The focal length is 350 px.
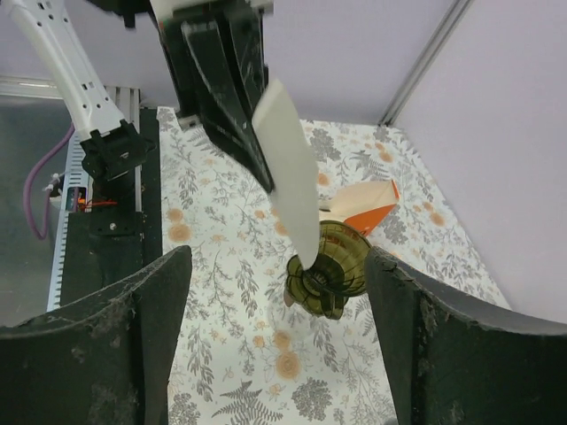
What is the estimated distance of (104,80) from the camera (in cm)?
78.5

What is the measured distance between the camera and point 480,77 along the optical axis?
0.799 metres

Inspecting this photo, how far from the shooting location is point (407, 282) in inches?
4.02

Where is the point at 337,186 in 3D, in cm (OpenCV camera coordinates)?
(13.1, -6.4, 81.6)

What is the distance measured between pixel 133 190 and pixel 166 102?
1.109 ft

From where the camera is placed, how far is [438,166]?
3.057ft

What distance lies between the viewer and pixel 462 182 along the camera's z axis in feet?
2.819

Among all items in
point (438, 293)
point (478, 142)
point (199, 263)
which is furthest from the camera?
point (478, 142)

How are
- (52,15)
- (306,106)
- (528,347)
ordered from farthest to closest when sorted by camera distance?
1. (306,106)
2. (52,15)
3. (528,347)

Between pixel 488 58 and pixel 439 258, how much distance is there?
18.37 inches

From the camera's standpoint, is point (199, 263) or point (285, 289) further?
point (199, 263)

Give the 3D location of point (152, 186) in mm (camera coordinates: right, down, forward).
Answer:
(-249, -53, 668)

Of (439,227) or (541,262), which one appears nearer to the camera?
(541,262)

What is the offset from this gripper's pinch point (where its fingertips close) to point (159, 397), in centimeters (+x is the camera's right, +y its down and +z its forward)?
(-3.7, 4.2, -3.8)

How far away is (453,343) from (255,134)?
20.2 cm

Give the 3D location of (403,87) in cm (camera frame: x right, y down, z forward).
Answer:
(35.4, -36.8, 100.5)

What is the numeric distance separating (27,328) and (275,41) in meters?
0.852

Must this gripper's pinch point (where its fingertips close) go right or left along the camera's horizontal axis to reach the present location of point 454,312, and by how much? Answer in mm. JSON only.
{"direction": "right", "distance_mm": 41}

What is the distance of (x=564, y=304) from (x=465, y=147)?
39.7 centimetres

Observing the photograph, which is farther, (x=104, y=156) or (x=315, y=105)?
(x=315, y=105)

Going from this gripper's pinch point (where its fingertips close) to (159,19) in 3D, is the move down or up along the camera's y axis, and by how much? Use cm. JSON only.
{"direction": "up", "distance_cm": 14.0}

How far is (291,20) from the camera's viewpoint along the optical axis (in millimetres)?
775

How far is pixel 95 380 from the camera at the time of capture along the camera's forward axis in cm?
7.2

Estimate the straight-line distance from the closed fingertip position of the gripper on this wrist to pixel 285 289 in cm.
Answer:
36.8

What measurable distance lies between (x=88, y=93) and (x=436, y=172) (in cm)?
83.0

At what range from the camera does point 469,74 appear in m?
0.825

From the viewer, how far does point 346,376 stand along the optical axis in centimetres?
55.3
